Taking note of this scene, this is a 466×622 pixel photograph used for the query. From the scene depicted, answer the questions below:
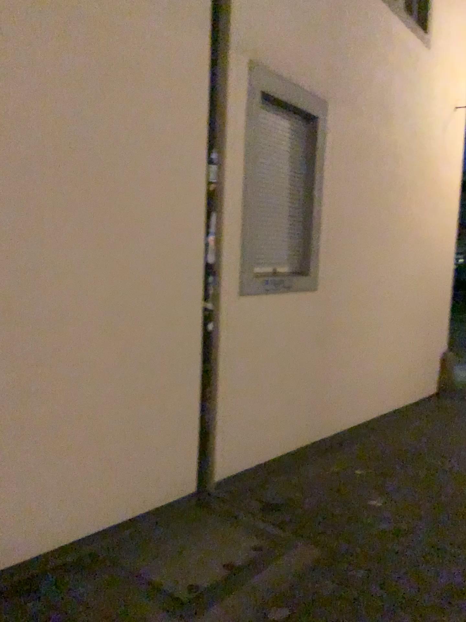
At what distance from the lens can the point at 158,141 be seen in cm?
288

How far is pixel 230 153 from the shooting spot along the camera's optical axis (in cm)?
342

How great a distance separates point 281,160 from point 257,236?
0.67 m

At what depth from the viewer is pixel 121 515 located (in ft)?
9.61

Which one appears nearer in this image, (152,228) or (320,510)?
(152,228)

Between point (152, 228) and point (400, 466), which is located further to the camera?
point (400, 466)

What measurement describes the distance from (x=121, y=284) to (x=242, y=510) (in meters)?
1.67

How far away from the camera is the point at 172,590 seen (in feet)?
7.99

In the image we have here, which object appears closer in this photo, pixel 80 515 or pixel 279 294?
pixel 80 515

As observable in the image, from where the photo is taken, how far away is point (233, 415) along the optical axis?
3711mm

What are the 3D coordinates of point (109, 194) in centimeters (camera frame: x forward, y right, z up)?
(264, -62, 56)

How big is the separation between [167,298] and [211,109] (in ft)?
3.99

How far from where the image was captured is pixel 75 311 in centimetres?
254

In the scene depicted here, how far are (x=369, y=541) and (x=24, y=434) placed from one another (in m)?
2.01

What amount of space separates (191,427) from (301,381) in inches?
55.0

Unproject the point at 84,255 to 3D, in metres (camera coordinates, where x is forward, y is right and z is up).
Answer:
(2.56, -0.72, 0.24)

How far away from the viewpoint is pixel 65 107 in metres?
2.39

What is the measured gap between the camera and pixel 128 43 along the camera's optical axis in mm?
2646

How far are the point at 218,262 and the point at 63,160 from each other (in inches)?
50.2

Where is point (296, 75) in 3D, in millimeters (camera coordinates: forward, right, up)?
(3955, 487, 1737)

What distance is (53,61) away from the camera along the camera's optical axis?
2.31 meters

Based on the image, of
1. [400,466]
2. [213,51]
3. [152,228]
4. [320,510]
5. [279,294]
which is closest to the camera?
[152,228]

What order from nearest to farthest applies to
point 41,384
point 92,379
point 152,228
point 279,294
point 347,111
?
point 41,384, point 92,379, point 152,228, point 279,294, point 347,111
